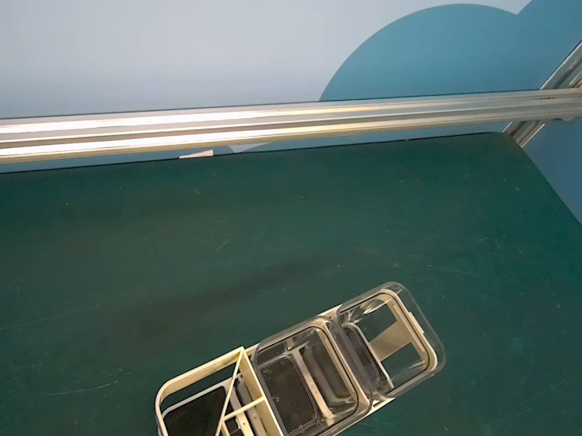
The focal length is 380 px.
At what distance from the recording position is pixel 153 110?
0.440m

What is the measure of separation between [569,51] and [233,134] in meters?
0.526

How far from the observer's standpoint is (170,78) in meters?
0.418

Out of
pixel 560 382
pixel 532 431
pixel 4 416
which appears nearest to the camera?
pixel 4 416

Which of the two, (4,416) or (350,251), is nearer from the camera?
(4,416)

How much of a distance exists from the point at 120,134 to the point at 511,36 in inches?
20.48

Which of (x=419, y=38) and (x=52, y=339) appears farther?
(x=419, y=38)

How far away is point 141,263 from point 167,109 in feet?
0.573

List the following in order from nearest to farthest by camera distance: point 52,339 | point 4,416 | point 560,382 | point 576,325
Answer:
point 4,416 < point 52,339 < point 560,382 < point 576,325

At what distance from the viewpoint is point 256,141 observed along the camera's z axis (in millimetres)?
460

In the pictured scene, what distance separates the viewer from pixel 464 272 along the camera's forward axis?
1.698ft

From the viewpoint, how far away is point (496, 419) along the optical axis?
16.61 inches

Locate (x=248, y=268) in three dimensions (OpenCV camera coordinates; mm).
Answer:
(-52, 55, 432)

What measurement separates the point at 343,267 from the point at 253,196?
0.138m

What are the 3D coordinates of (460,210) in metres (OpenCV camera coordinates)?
(0.231, -0.008, 0.574)

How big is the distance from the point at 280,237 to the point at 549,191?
1.484 feet

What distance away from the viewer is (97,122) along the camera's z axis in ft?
1.245

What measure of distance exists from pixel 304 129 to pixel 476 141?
338 mm

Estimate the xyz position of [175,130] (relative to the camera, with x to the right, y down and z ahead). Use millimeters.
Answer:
(-131, -90, 413)

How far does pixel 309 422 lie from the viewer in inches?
13.63

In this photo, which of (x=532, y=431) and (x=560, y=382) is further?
(x=560, y=382)

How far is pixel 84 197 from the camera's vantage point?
41.9 cm

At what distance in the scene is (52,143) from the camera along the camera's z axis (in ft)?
1.190
